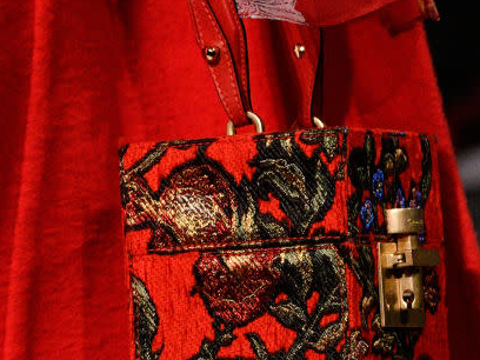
How long is it, the metal lock hardware, in centimetres? No need to be exact. Answer in a sentence.
I'd put the metal lock hardware at 5 cm.
How far off is the cube handbag at (x=284, y=285) from whoever took this picture, in centimetres? No need to be exact. Answer in a sentence.
That's 83 cm.
